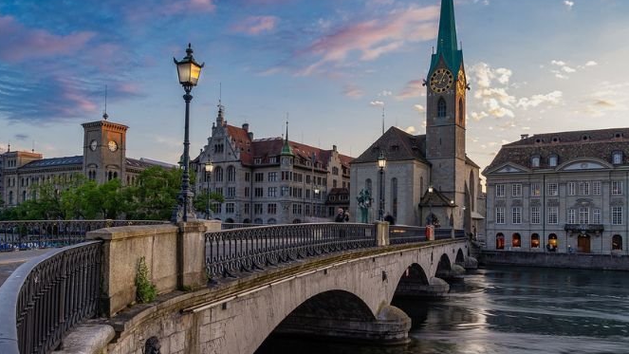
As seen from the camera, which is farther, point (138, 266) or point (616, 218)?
point (616, 218)

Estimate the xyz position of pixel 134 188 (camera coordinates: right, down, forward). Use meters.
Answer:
(-16.76, 1.06, 53.53)

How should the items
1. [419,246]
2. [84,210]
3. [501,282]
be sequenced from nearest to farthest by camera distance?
1. [419,246]
2. [501,282]
3. [84,210]

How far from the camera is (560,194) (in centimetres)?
6898

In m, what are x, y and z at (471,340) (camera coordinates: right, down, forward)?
(7.27, 7.54, 26.26)

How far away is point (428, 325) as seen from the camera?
29.9m

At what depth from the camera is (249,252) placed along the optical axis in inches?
522

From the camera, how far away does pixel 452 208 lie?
2968 inches

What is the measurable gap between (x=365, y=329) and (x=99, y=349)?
1953cm

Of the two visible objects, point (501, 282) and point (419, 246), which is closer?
point (419, 246)

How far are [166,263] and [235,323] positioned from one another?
10.7ft

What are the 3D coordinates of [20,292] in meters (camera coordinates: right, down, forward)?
(-2.37, 0.93, 4.66)

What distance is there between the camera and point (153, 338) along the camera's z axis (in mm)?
8488

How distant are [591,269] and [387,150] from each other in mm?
29987

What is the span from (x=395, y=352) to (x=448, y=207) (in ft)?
175

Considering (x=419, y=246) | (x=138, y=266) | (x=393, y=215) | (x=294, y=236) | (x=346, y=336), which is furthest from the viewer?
(x=393, y=215)

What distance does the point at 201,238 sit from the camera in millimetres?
10173

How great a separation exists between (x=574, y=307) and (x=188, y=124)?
32.0m

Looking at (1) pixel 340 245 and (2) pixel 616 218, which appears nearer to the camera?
(1) pixel 340 245

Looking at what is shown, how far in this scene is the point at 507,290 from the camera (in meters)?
43.3

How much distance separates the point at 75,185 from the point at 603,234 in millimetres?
64353

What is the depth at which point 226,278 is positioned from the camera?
11.6 meters

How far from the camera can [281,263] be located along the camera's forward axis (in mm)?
14915
